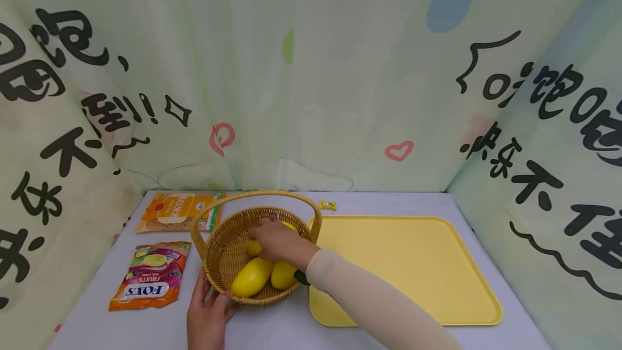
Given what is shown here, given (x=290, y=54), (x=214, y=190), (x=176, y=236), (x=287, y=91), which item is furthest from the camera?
(x=214, y=190)

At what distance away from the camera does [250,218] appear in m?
0.650

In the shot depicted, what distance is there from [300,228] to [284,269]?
0.125 m

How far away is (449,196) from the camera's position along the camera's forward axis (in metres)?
0.800

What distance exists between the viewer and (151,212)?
2.176 feet

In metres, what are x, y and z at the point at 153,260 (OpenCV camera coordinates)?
(-0.352, 0.225, 0.559)

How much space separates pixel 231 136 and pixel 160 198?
0.979ft

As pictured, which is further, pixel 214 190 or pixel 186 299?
pixel 214 190

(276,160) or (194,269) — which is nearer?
(194,269)

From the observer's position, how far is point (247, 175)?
0.726 meters

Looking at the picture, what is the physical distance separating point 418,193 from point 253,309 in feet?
2.179

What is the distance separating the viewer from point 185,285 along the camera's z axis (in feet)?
1.802

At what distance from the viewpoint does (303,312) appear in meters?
0.504

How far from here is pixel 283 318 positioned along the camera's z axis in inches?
19.45

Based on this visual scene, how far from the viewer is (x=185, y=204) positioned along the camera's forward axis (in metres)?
0.674

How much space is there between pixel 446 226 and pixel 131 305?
79.9cm

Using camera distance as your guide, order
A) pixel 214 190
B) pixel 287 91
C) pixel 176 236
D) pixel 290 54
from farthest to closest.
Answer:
pixel 214 190, pixel 176 236, pixel 287 91, pixel 290 54

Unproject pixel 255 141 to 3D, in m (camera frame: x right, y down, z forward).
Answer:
(-0.129, -0.102, 0.652)

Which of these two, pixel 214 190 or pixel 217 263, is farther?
pixel 214 190

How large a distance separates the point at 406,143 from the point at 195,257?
66.3 centimetres

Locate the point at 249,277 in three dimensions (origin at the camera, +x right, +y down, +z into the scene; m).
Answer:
(-0.116, 0.250, 0.518)

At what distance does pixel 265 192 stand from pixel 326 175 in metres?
0.377

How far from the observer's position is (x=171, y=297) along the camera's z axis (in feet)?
1.713
